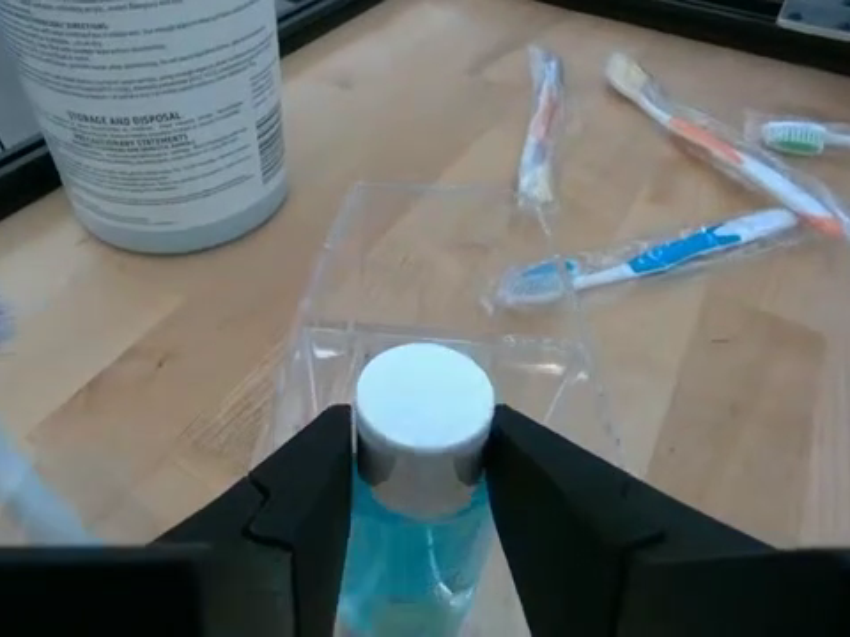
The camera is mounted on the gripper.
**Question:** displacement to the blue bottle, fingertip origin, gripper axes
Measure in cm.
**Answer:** Right by 0.1 centimetres, down by 1.4 centimetres, back by 1.3 centimetres

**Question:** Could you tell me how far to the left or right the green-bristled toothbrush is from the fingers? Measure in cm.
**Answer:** Right by 24.0 centimetres

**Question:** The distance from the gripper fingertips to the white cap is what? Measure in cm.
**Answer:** 1.6 centimetres

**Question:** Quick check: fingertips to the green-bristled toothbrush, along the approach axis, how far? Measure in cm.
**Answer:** 25.0 centimetres

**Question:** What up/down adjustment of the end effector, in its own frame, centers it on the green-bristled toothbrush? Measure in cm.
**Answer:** Up by 4.4 centimetres

